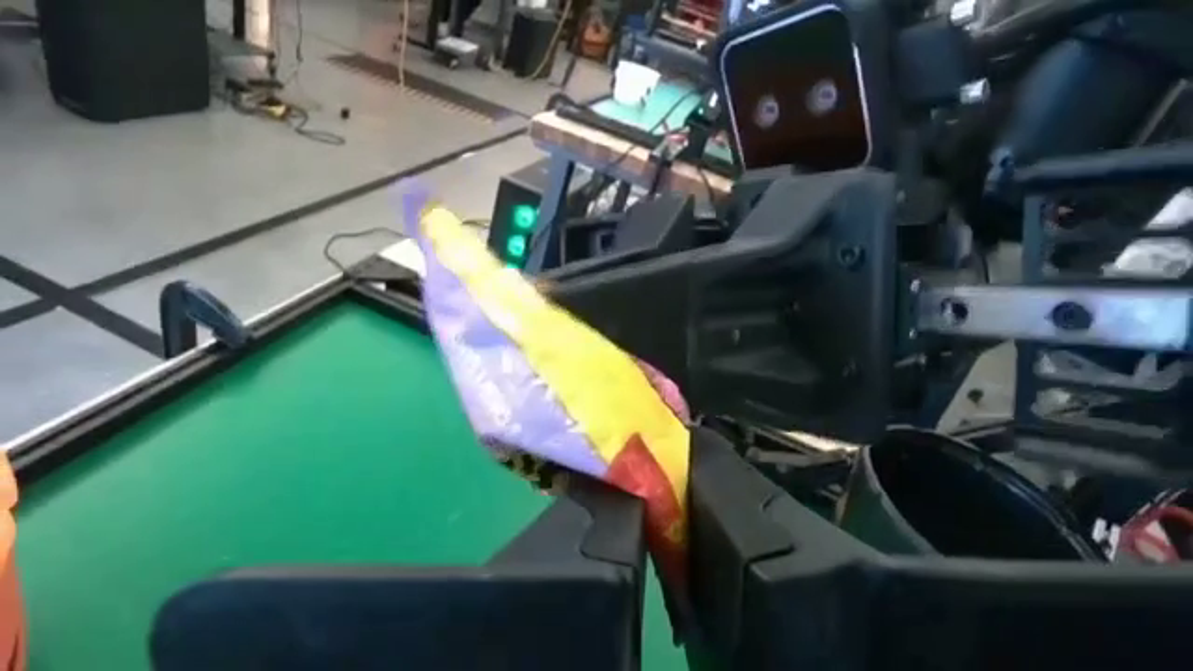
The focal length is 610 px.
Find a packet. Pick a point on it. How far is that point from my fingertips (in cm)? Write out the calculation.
Where the fingertips would meet: pixel (656, 446), depth ≈ 11.0 cm
Packet: pixel (573, 409), depth ≈ 8.7 cm
Forward = object depth - fingertip depth = 8.7 - 11.0 = -2.3 cm
Right of the fingertips ≈ -1.4 cm
Down from the fingertips ≈ -0.9 cm
Total distance = √(forward² + right² + down²) = √((-2.3)² + (-1.4)² + (-0.9)²) = 2.8 cm
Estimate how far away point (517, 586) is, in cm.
3.5
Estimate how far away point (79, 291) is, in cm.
183.0
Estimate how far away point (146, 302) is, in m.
1.876
